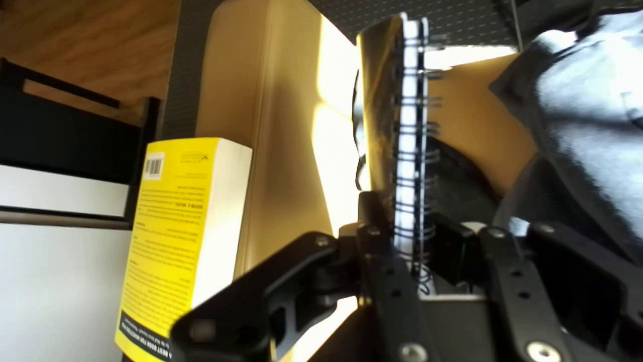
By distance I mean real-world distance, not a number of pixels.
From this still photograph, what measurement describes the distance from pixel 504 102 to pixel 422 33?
0.313 metres

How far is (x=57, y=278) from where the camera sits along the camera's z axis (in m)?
1.304

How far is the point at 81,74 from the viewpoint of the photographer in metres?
2.165

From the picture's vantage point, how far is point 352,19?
1169 millimetres

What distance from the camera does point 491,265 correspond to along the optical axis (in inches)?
3.93

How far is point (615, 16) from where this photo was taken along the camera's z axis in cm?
33.3

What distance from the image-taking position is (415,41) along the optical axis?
0.114 meters

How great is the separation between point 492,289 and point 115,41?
237.1cm

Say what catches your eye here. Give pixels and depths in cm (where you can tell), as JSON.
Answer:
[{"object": "wire binding", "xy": [414, 136]}, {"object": "thick yellow book", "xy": [173, 225], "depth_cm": 32.8}]

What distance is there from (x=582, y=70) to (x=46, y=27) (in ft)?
10.905

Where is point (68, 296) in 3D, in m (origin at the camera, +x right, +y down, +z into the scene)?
(-0.924, 0.415, 1.334)

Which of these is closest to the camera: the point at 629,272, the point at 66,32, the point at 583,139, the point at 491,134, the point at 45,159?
the point at 629,272

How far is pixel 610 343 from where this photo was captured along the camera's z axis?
0.091 meters

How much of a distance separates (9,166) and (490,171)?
144.0 cm

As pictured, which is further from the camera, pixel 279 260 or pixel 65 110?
pixel 65 110

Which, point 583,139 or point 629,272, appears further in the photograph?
point 583,139

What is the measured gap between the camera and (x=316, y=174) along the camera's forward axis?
1.382 feet

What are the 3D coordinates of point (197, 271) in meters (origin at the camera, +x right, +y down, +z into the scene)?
(-0.103, 0.073, 0.302)
